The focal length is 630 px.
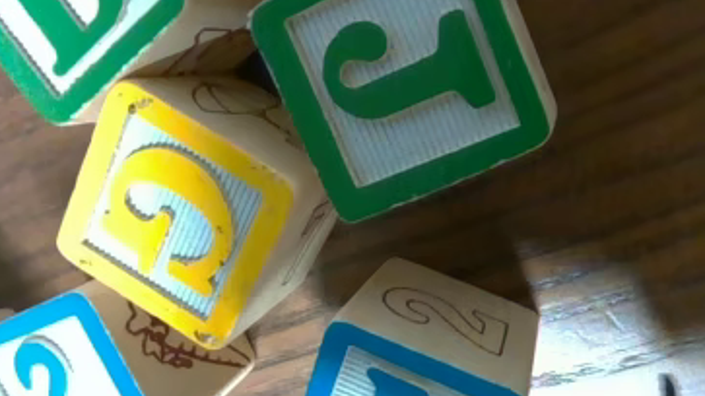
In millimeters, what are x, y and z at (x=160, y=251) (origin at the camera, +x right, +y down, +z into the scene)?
(-27, 8, 95)

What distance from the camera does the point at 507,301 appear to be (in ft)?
0.356

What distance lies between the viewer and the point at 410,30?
0.076 meters

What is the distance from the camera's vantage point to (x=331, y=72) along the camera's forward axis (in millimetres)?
80

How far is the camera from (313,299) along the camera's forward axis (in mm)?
123

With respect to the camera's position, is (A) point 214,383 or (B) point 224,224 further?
(A) point 214,383

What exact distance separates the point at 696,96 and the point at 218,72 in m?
0.079

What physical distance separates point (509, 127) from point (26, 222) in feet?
0.361

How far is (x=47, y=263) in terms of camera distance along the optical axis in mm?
142

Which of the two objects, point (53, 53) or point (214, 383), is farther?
point (214, 383)

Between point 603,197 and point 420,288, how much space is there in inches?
1.34

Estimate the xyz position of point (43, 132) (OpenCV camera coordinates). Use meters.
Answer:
(-0.060, -0.012, 0.135)

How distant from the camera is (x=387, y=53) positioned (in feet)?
0.255

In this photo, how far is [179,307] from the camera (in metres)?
0.096

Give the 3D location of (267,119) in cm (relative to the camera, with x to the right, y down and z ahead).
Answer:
(-1.3, -1.2, 10.3)

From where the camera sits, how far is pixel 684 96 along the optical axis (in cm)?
9.3

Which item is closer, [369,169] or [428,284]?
[369,169]

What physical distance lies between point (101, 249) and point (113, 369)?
2.0 centimetres

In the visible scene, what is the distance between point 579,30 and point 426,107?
0.036 m

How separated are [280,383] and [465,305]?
0.156ft

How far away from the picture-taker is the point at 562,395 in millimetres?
110
